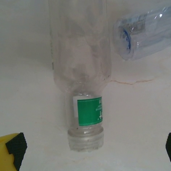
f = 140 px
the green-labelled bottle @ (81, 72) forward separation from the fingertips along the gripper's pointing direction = 6.0 centimeters
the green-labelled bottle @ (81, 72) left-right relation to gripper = left
